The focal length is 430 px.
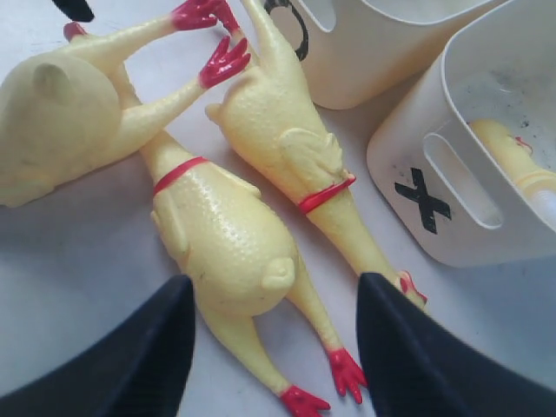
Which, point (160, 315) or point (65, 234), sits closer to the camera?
point (160, 315)

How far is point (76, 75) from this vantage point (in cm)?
27.9

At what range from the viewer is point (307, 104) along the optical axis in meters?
0.33

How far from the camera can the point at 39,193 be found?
311mm

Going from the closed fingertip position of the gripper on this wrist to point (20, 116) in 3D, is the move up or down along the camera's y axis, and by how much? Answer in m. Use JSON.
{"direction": "up", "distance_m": 0.077}

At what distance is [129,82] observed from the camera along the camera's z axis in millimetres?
344

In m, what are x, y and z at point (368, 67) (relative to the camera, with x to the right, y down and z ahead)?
(0.077, -0.103, 0.359)

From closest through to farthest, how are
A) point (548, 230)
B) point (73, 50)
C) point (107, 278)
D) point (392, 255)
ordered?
1. point (548, 230)
2. point (73, 50)
3. point (107, 278)
4. point (392, 255)

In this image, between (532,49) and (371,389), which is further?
(532,49)

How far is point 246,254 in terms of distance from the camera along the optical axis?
0.29 metres

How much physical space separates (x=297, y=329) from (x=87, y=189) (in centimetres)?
20.8

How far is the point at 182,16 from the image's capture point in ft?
1.05

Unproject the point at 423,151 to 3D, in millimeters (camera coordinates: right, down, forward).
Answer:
(113, -30, 330)

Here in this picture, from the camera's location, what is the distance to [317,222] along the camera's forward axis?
0.35m

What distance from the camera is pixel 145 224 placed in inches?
13.99

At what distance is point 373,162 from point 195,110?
0.17 m

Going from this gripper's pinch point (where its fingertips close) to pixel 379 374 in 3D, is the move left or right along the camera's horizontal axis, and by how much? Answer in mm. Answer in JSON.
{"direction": "right", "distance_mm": 24}

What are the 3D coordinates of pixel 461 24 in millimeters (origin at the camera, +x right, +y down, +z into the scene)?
(139, -125, 326)

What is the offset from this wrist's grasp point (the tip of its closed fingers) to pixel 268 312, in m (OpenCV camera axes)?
(-0.006, 0.068, 0.233)

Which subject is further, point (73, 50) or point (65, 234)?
point (65, 234)

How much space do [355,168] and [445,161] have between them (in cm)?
10.6

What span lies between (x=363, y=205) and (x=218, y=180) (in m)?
0.15

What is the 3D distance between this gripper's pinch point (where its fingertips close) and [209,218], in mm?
196

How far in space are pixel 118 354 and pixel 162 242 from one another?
28.3 centimetres

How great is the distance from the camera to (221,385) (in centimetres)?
32.7

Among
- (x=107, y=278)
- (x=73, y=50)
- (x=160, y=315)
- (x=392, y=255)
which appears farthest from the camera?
(x=392, y=255)

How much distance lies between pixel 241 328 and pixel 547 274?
0.32 m
